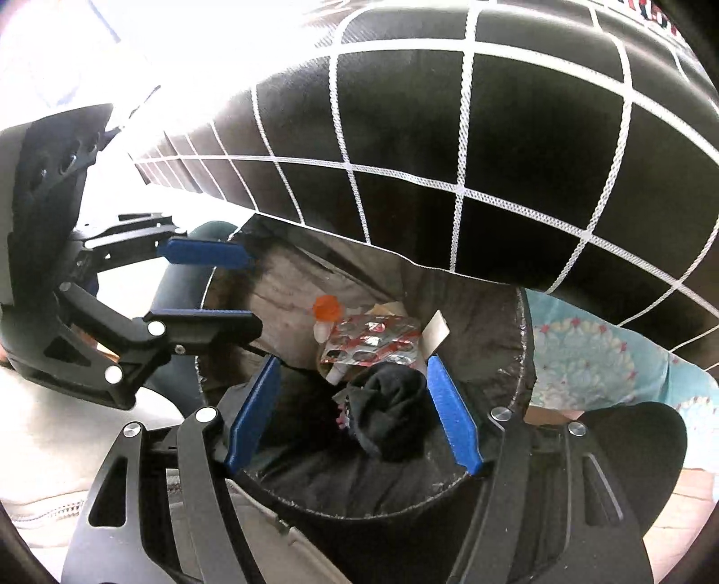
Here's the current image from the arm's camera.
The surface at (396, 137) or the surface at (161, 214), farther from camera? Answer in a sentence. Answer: When the surface at (396, 137) and the surface at (161, 214) are compared by camera distance, the farther is the surface at (161, 214).
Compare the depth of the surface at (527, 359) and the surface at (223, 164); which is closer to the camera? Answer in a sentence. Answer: From the camera's viewpoint, the closer of the surface at (527, 359) and the surface at (223, 164) is the surface at (527, 359).
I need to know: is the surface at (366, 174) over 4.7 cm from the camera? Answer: Yes.
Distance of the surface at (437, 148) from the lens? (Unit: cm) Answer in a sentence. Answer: Seen from the camera, the surface at (437, 148) lies at a depth of 7.7 cm.
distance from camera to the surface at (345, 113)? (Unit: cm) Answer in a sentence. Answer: From the viewpoint of this photo, the surface at (345, 113) is 8.4 cm away.
